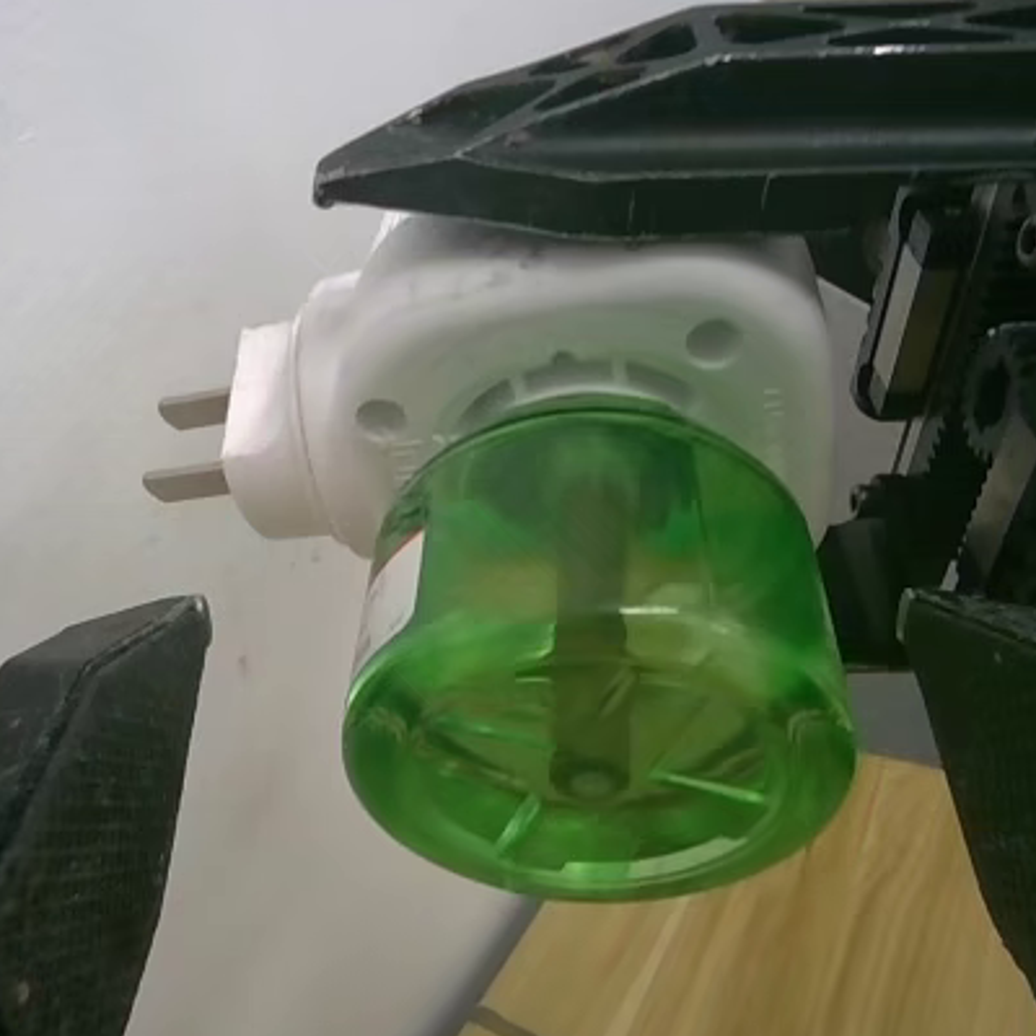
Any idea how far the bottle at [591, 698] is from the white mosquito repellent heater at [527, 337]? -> That's roughly 1.4 inches.
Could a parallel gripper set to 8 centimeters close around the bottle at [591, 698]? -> Yes
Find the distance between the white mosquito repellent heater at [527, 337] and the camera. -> Roughly 3.9 inches.
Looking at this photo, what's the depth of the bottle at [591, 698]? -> 3.5 inches or so.
